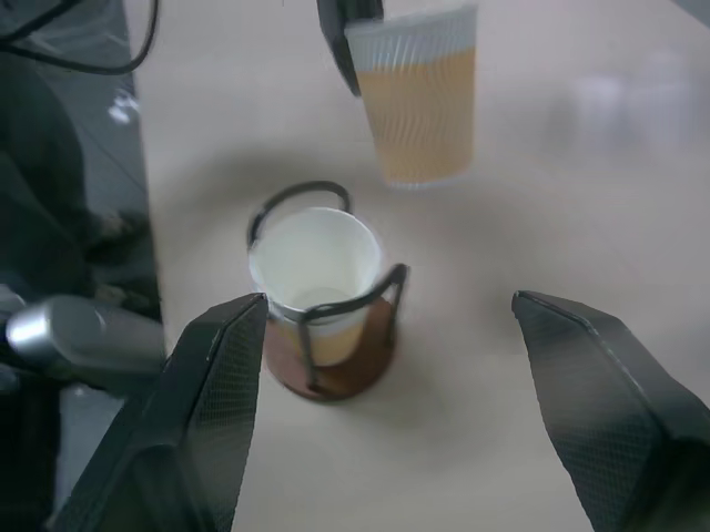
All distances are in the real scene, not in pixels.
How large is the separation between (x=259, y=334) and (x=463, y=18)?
0.189m

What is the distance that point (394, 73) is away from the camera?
22.3 cm

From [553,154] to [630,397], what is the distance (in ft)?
1.463

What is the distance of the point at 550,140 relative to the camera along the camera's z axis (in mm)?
462

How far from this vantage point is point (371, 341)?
0.331m

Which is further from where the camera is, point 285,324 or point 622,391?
point 285,324

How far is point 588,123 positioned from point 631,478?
0.505 m

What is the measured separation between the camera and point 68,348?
429 millimetres

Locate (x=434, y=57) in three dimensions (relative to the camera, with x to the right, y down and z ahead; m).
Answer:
(0.042, -0.103, 0.215)

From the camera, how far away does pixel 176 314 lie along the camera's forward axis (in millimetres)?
348

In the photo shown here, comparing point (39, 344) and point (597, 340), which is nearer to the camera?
point (597, 340)

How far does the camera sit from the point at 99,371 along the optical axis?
0.465 m

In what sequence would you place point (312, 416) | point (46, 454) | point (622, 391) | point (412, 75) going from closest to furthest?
point (622, 391) < point (412, 75) < point (312, 416) < point (46, 454)

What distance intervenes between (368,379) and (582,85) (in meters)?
0.435

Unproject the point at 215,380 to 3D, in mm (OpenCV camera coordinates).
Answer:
(-21, 18, 68)

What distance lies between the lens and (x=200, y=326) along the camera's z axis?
7.7cm

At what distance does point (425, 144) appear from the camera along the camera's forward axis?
0.250 metres

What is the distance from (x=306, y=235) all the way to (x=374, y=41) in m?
0.112

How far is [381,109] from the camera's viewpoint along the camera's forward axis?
0.242 metres

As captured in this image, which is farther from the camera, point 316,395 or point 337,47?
point 316,395

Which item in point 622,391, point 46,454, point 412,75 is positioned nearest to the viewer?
point 622,391

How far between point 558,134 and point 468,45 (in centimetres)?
29.9

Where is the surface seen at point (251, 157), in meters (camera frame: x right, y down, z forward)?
(-0.097, -0.108, 0.436)
